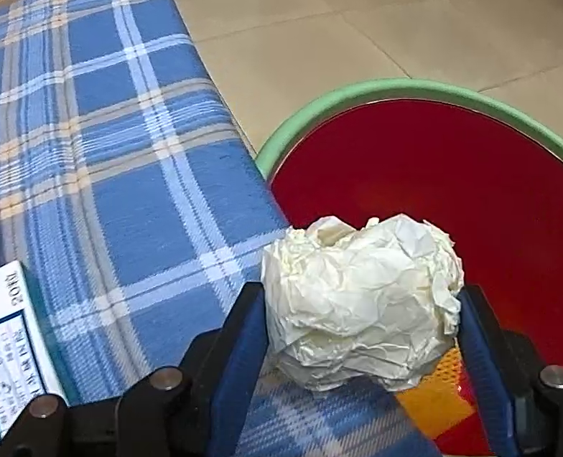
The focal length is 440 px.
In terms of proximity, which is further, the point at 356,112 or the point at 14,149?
the point at 356,112

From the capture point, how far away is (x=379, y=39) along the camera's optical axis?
3.949 ft

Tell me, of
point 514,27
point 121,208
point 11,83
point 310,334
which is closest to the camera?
point 310,334

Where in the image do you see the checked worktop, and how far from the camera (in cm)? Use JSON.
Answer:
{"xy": [87, 137], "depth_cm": 20.4}

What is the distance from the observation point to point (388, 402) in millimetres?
146

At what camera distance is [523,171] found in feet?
0.906

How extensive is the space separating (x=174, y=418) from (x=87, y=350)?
96 mm

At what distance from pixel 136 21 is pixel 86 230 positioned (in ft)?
0.510

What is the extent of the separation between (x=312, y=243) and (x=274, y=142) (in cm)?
12.7

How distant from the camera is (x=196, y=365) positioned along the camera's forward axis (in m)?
0.086

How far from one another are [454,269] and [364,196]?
0.675 ft

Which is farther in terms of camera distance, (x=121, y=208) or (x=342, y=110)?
(x=342, y=110)

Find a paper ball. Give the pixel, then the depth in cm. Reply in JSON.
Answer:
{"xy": [363, 302], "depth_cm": 10.3}

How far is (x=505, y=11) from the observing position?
1411mm

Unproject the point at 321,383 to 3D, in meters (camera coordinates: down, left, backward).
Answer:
(0.043, -0.010, -0.116)

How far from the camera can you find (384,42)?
47.24 inches

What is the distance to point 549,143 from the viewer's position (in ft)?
0.825

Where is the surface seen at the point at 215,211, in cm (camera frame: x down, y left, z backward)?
(-0.7, 2.8, -18.6)

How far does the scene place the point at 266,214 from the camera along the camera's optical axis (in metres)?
0.186
